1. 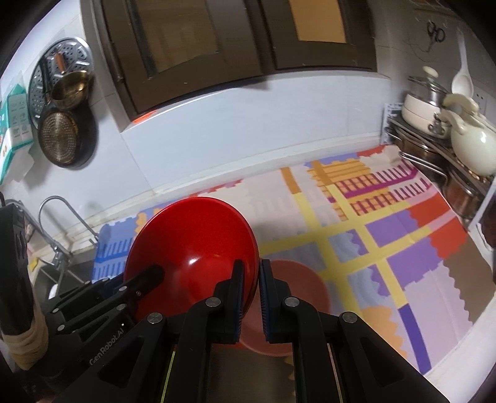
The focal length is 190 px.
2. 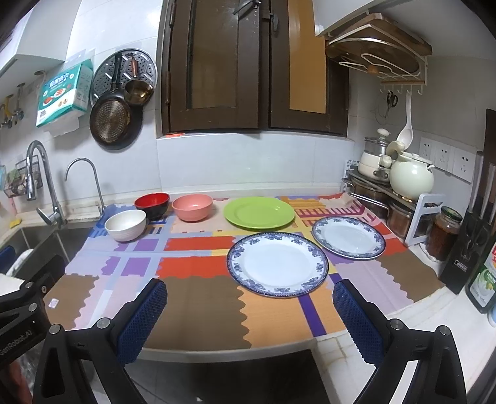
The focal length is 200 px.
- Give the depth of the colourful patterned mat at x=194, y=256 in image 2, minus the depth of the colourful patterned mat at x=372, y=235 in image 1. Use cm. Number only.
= 12.6
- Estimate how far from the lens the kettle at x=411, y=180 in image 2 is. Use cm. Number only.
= 41.9
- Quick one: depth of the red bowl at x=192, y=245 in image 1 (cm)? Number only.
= 16.9
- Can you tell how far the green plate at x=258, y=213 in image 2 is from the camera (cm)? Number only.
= 63.5
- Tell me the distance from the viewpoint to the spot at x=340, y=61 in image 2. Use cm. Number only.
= 51.0
